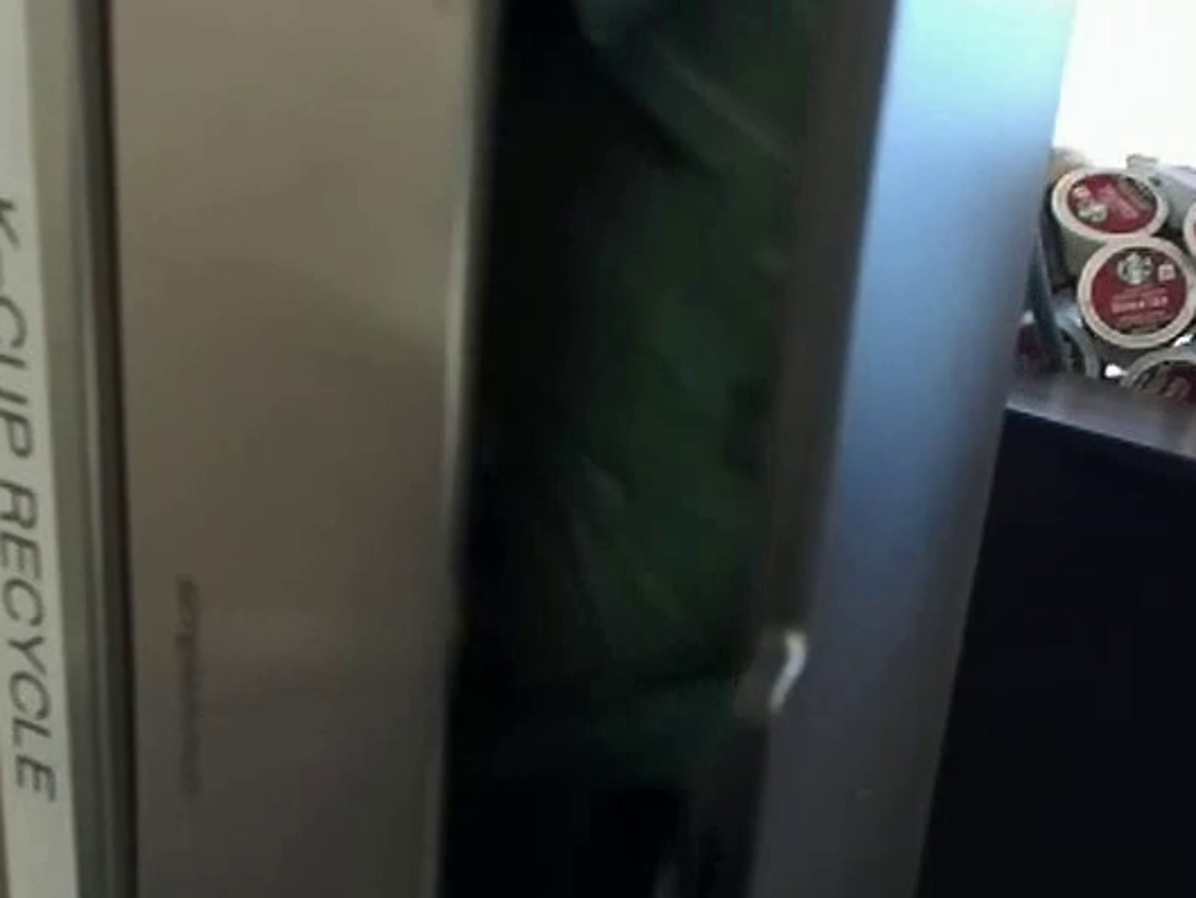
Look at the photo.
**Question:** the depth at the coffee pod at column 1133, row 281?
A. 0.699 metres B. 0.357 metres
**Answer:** A

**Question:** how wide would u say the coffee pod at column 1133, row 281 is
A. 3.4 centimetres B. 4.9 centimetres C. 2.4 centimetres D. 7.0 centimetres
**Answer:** B

